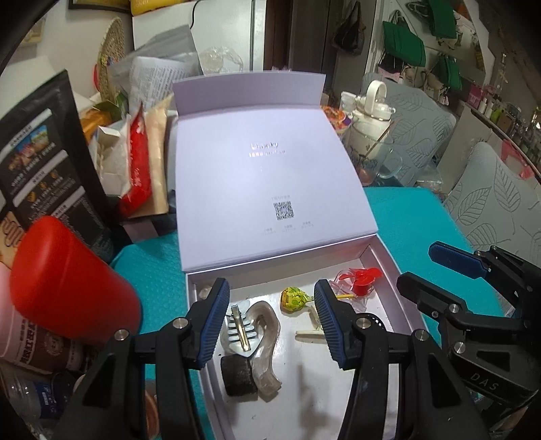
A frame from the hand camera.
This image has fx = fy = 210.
If I'm looking through this camera, how far away is the box located at x=382, y=281 in cm? Just the number. -> 22.3
If I'm looking through this camera, how far away is the spot at pixel x=103, y=207 in cm? Just the number. -> 19.6
If I'm looking through this camera, how far away is the spot at pixel x=429, y=145 in cm? Just the number. -> 45.9
